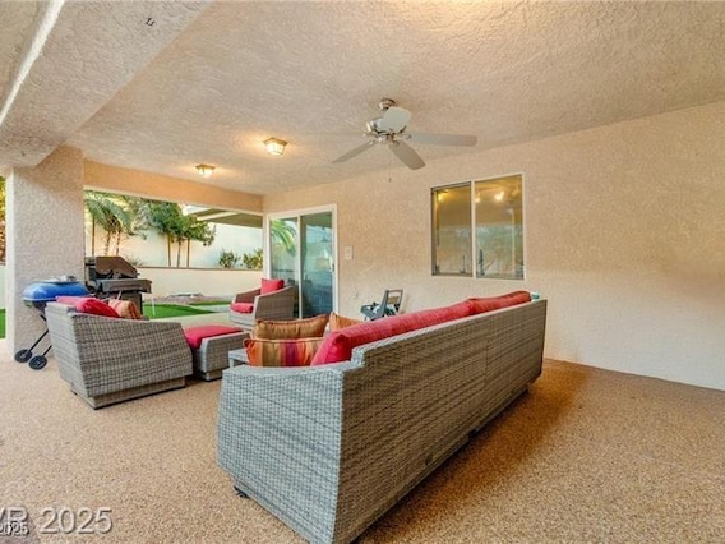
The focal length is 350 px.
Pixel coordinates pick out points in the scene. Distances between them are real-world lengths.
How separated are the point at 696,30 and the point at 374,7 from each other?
2007 millimetres

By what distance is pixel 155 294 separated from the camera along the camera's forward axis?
8413 millimetres

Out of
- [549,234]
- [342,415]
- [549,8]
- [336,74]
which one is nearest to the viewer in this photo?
[342,415]

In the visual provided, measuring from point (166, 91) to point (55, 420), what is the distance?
2642 millimetres

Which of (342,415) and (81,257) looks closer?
(342,415)

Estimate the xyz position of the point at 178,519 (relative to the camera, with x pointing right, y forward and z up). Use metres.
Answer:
(-0.79, 1.51, -1.06)

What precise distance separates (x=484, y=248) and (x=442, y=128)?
1687mm

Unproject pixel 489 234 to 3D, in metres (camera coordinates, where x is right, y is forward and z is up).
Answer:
(1.66, 4.52, 0.49)

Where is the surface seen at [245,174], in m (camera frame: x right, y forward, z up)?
(-1.87, 5.61, 1.57)

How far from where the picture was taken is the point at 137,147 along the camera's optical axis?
14.3ft

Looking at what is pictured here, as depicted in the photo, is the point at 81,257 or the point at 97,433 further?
the point at 81,257

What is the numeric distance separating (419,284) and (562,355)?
2.01 metres

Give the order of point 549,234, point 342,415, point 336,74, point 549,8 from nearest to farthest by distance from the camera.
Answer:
point 342,415, point 549,8, point 336,74, point 549,234

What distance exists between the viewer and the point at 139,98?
3073 mm

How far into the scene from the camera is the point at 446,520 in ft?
4.90

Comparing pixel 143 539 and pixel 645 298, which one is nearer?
pixel 143 539

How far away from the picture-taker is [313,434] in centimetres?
128

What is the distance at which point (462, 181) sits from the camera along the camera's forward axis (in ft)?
15.4

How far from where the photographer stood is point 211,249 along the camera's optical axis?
33.9ft

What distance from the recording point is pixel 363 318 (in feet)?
18.5

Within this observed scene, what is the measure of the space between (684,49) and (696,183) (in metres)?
1.39

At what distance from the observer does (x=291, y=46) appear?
230 centimetres

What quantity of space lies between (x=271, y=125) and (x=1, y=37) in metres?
1.95
